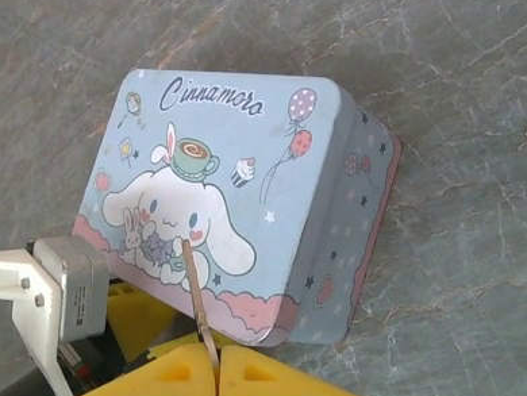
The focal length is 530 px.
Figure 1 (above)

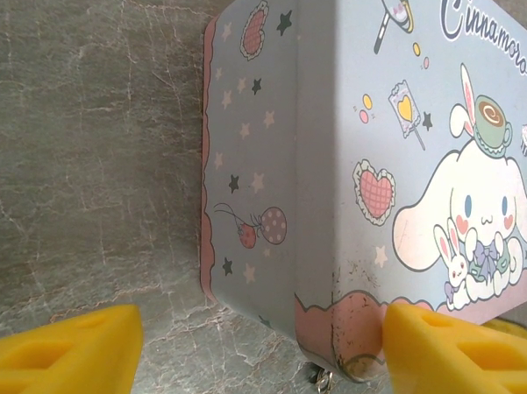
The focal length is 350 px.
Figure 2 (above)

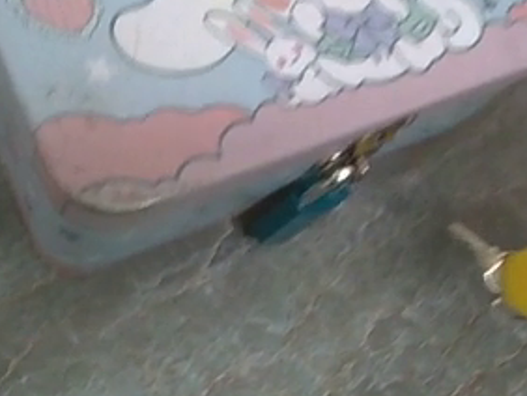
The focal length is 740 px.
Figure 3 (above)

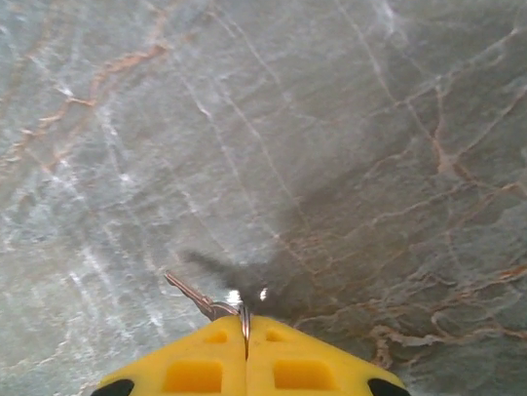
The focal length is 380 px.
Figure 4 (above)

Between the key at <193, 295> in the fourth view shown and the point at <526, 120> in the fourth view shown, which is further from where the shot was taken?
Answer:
The key at <193, 295> in the fourth view shown.
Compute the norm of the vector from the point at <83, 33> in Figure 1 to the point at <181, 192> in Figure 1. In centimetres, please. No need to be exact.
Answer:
Roughly 35 centimetres.
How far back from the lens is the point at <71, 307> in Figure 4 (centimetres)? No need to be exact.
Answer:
Roughly 14 centimetres.
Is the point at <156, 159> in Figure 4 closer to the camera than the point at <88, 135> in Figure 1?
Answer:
Yep.
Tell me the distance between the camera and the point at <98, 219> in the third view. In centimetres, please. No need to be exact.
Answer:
Roughly 16 centimetres.
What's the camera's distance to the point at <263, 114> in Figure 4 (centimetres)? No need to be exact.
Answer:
Roughly 9 centimetres.
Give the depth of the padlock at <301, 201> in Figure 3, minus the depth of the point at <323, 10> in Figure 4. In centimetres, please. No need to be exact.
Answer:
14 centimetres.
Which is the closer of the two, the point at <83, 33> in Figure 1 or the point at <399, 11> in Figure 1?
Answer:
The point at <399, 11> in Figure 1.
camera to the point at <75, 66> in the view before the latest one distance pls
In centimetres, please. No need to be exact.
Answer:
Roughly 16 centimetres.
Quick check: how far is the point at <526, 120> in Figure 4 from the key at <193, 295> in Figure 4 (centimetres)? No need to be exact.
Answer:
Roughly 9 centimetres.
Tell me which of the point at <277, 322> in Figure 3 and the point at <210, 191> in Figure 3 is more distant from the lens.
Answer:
The point at <277, 322> in Figure 3.
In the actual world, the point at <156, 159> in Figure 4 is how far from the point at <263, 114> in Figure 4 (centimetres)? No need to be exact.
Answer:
Roughly 3 centimetres.
